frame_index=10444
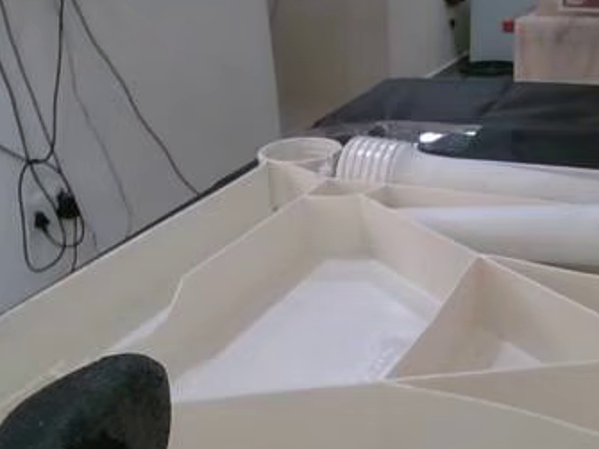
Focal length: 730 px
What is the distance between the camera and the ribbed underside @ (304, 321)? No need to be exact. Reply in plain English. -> Maybe 30 centimetres.
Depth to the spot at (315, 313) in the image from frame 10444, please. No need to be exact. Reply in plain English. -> Roughly 30 centimetres from the viewpoint.
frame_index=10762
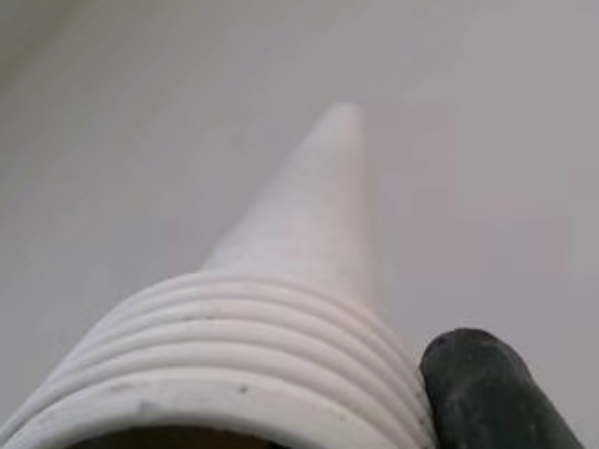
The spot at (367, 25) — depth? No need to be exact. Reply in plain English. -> Approximately 88 centimetres.
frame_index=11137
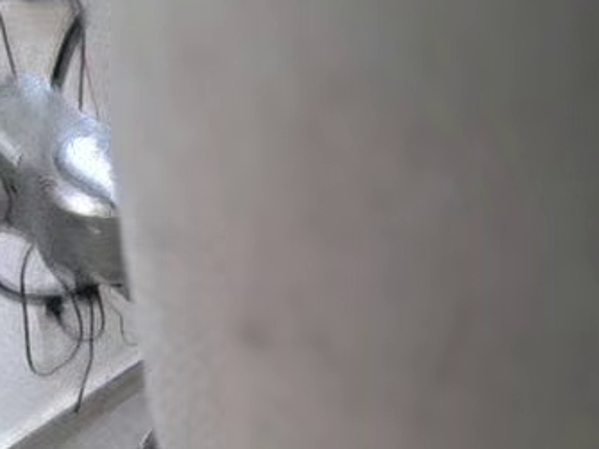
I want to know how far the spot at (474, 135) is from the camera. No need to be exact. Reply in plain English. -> About 4 centimetres from the camera.
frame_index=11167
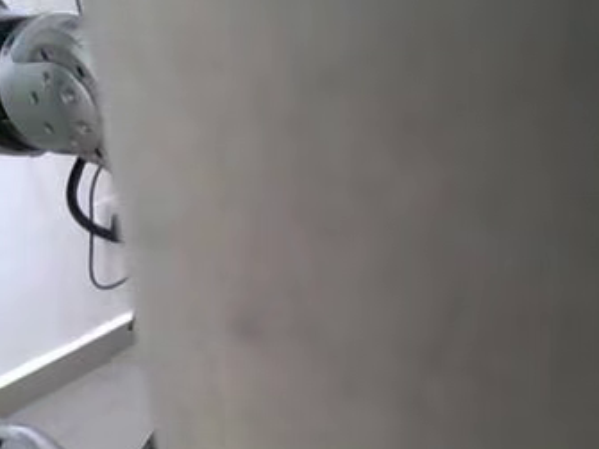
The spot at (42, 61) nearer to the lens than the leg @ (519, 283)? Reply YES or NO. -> NO.
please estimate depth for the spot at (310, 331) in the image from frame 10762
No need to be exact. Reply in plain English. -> It's about 7 centimetres away.
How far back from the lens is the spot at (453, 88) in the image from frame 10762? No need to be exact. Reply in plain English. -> 84 centimetres or so.
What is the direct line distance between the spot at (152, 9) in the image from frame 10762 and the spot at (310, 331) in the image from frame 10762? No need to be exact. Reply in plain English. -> ~99 centimetres
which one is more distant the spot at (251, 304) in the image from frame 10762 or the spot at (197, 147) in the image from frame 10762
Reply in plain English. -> That would be the spot at (197, 147) in the image from frame 10762.
